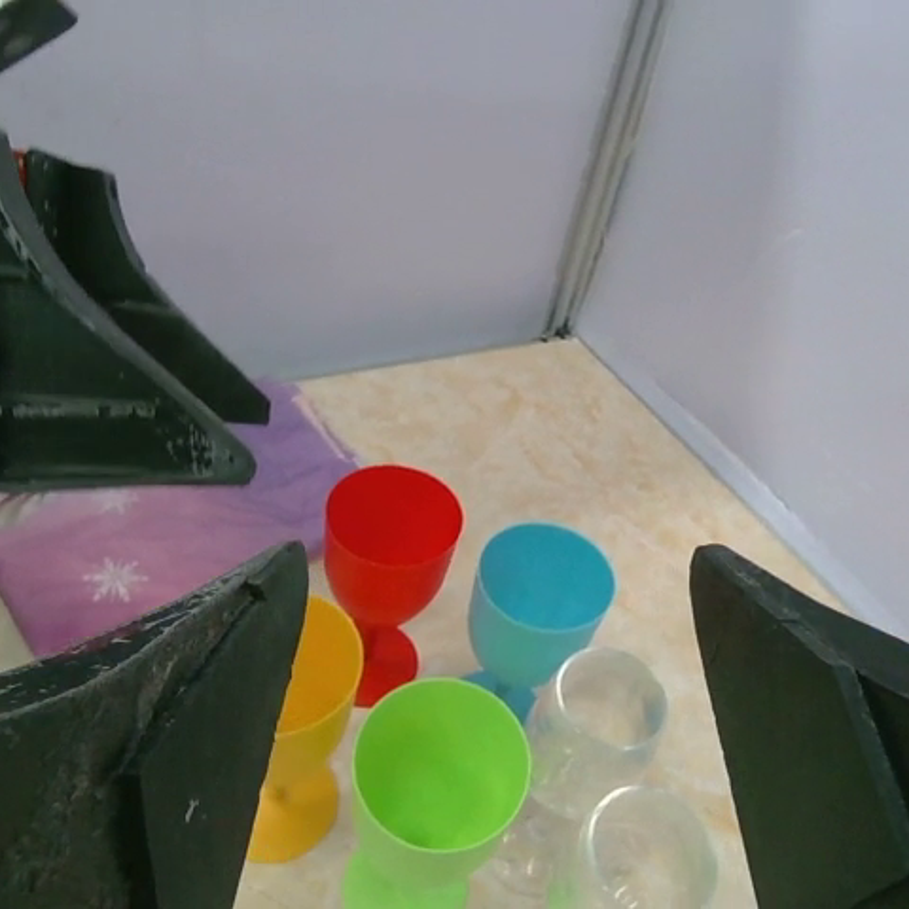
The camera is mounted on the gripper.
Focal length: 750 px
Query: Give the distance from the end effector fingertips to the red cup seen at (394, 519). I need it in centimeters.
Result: 34.9 centimeters
